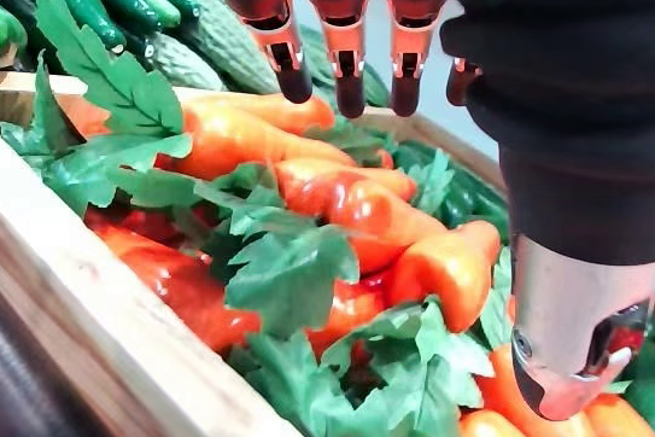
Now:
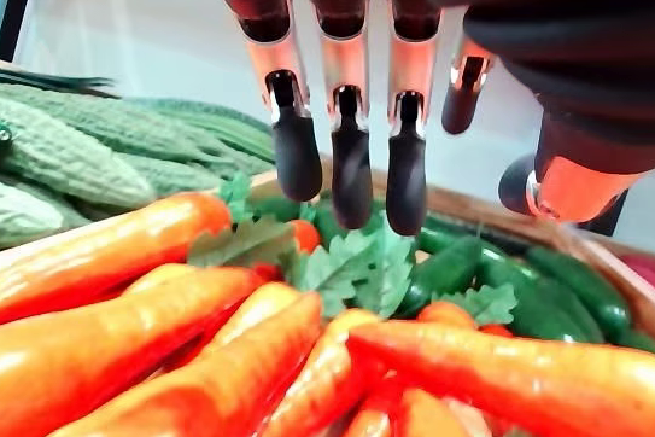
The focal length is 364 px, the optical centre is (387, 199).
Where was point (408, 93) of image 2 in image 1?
moved
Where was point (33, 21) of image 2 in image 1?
out of view
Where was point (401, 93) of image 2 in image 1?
moved
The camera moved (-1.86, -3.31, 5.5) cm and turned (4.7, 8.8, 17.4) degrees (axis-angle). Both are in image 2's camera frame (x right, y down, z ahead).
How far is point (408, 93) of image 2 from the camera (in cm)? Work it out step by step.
In image 1: it moved, so can't triangulate
Estimated depth: about 13.3 cm
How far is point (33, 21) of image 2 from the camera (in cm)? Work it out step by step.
In image 1: out of view, so can't triangulate
Estimated depth: about 67.1 cm
